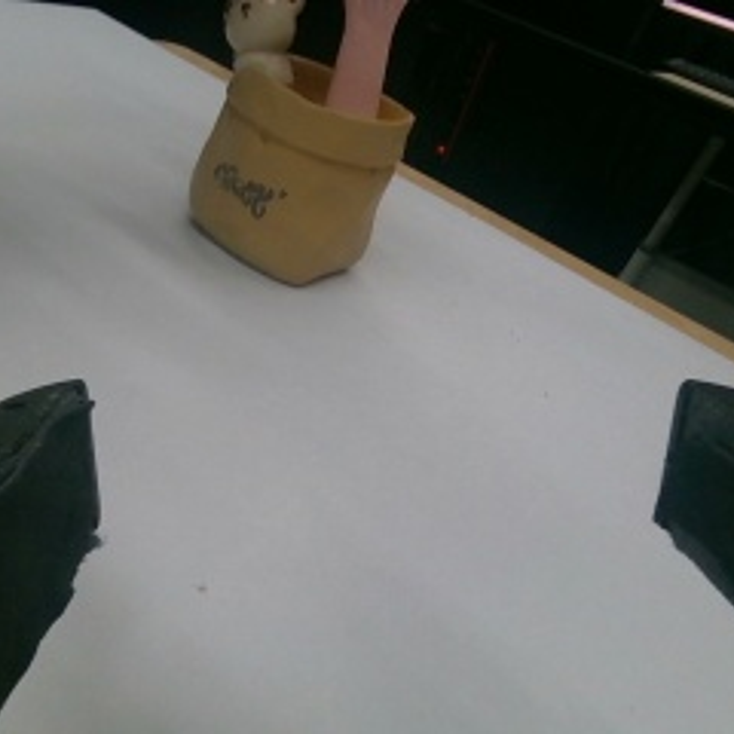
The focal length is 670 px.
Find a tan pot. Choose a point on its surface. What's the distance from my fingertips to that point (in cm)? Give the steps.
Where the fingertips would meet: pixel (375, 405), depth ≈ 11.2 cm
Tan pot: pixel (295, 169), depth ≈ 26.2 cm
Ahead = object depth - fingertip depth = 26.2 - 11.2 = 15.0 cm
Right of the fingertips ≈ -2.0 cm
Down from the fingertips ≈ -8.4 cm
Total distance = sqrt(ahead^2 + right^2 + down^2) = sqrt(15.0^2 + (-2.0)^2 + (-8.4)^2) = 17.3 cm
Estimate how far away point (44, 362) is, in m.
0.204
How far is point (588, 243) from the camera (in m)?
1.653
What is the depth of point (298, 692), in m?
0.145
